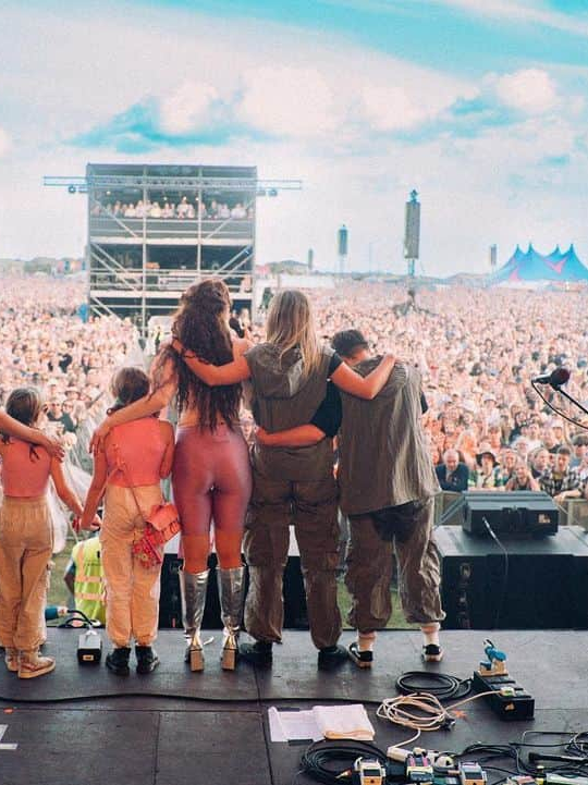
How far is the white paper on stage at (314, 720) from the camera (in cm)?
263.3
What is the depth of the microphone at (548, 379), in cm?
248.4
